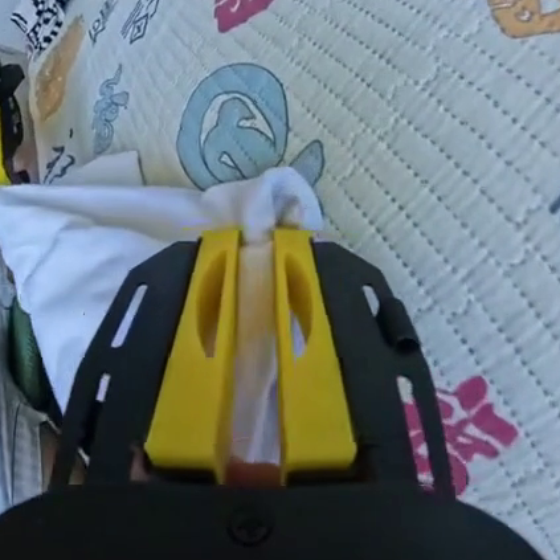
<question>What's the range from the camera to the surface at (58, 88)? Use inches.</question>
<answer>Close to 15 inches.</answer>
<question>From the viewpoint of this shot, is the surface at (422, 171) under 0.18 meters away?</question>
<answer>yep</answer>
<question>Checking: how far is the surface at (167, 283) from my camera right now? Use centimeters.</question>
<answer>9 centimeters, roughly.</answer>
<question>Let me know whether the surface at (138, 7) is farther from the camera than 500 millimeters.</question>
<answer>nope</answer>
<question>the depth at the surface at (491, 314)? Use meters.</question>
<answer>Estimated at 0.10 meters.</answer>
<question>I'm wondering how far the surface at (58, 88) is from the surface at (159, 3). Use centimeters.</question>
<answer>Just about 24 centimeters.</answer>
